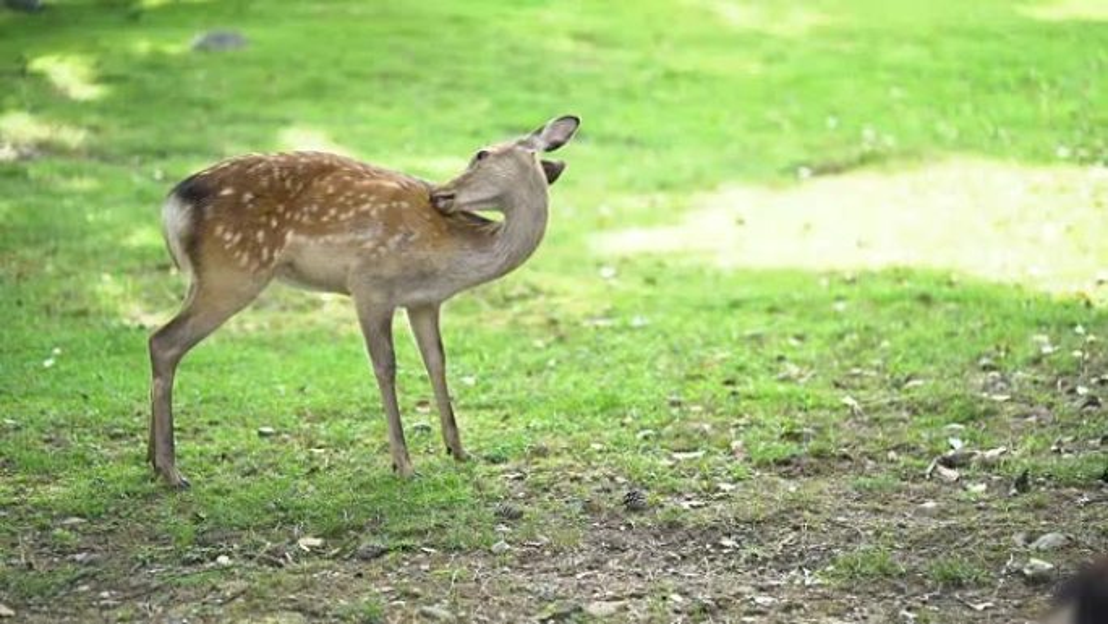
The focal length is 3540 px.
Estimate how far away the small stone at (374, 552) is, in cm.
1355.5
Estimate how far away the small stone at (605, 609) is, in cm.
1250.0
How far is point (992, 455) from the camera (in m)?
15.54
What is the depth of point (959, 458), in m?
15.60
